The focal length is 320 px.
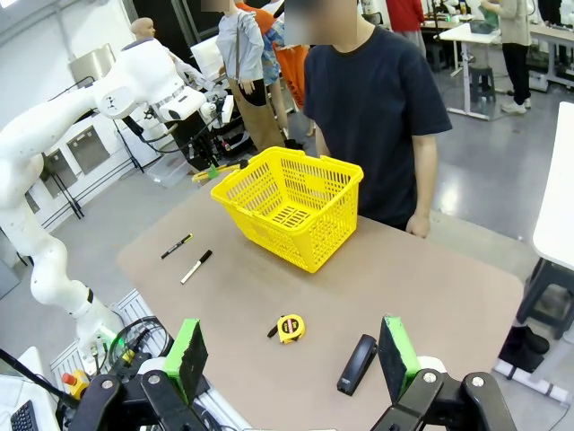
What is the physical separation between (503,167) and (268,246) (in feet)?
7.712

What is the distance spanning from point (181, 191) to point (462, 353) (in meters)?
3.122

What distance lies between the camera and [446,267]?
2.304 feet

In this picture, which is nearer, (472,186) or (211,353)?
(211,353)

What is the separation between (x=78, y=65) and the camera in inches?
125.72

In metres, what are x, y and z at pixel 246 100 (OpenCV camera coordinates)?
(-0.292, -0.881, 2.201)

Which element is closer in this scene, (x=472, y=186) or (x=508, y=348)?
(x=508, y=348)

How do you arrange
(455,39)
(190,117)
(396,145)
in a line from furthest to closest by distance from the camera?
(455,39), (396,145), (190,117)

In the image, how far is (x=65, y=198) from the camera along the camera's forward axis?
12.163ft

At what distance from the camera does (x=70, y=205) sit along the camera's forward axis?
3.768 metres

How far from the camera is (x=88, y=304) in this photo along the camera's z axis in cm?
90.1

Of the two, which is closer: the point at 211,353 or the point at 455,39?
the point at 211,353

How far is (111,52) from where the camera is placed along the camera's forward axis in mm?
3434

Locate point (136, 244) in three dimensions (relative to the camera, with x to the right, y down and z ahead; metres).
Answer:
(-0.565, 0.079, 1.134)

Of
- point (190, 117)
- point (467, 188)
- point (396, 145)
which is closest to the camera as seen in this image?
point (190, 117)

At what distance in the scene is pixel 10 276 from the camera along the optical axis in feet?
9.411

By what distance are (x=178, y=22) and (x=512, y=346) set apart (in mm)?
4394

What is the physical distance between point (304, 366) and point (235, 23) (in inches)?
80.95

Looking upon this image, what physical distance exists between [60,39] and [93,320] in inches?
156.08

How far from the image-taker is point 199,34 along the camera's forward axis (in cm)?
341.1

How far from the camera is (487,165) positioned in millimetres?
2312

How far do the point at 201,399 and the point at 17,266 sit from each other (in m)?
4.238

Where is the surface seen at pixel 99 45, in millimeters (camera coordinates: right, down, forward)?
(-2456, -2327, 3295)
